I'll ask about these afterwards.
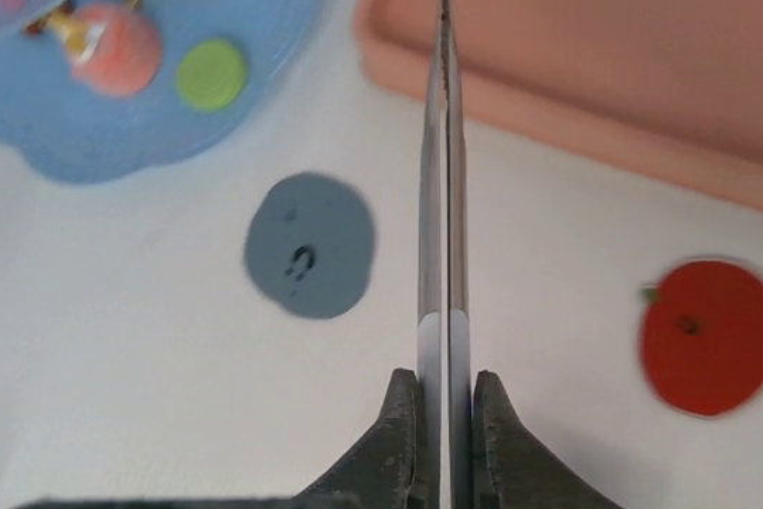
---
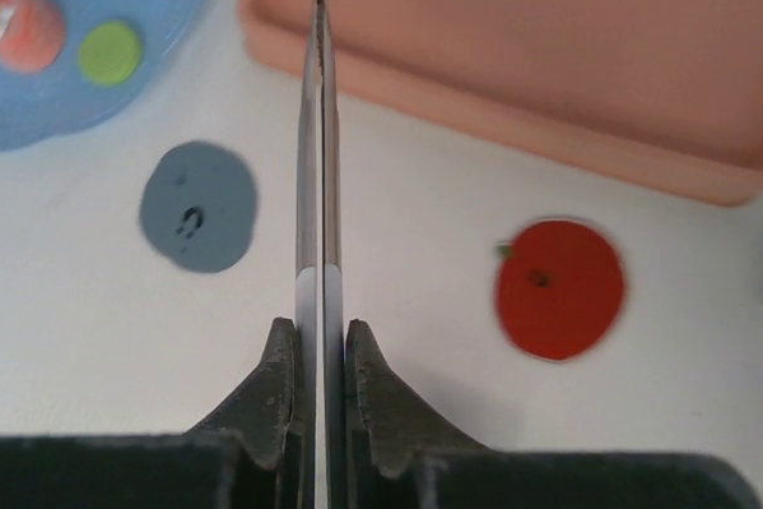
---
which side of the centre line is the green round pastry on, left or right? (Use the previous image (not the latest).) Left.
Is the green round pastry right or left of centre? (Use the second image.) Left.
